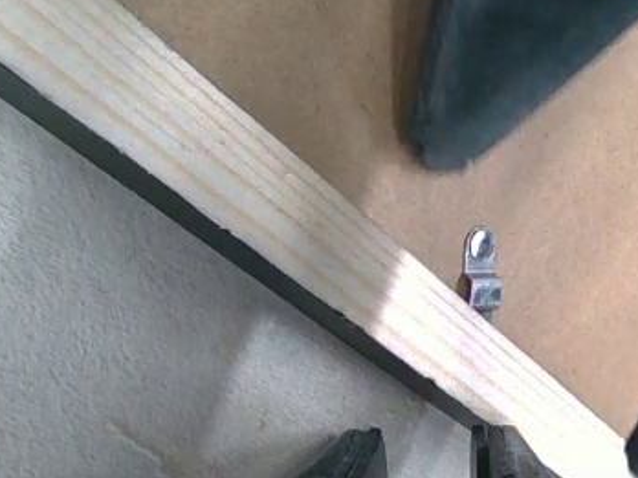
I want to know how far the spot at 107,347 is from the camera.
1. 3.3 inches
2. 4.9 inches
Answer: 2. 4.9 inches
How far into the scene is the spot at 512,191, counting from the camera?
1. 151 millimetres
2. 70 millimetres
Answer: 1. 151 millimetres
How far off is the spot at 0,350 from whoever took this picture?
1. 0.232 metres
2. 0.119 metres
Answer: 2. 0.119 metres
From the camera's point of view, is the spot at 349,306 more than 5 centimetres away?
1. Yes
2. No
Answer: 1. Yes
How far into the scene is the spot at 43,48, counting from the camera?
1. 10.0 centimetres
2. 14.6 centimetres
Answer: 1. 10.0 centimetres
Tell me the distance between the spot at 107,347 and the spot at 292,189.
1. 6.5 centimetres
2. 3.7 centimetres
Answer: 2. 3.7 centimetres
